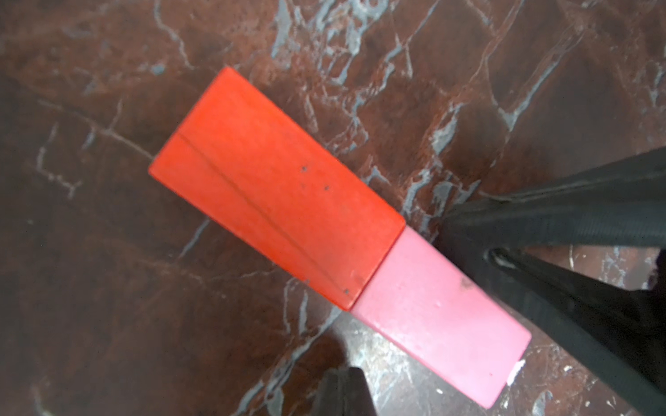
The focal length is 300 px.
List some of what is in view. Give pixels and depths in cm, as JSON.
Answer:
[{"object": "pink bar", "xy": [437, 318], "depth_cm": 8.8}, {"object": "red bar", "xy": [276, 188], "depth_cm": 7.5}]

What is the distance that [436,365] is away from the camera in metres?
0.089

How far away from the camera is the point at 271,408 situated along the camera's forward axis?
0.306 ft

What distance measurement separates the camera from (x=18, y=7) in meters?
0.074

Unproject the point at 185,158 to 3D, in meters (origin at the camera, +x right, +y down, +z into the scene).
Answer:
(-0.034, -0.011, 0.070)

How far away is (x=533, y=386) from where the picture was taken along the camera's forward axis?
118mm

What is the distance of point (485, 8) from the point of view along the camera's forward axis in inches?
4.05

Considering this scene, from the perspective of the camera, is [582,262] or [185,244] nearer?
[185,244]

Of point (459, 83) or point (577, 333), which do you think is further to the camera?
point (459, 83)

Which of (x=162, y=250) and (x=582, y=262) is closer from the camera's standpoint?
(x=162, y=250)

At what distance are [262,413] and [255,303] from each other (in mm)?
33

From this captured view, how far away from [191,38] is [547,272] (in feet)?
0.395

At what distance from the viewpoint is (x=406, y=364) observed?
0.340 ft

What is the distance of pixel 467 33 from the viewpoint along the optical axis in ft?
0.334

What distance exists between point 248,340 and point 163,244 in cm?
3.5

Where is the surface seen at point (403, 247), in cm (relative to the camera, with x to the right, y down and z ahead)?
(2.0, 1.1, 8.4)

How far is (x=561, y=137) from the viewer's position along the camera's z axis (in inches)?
4.49

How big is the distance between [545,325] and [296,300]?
7.3 centimetres
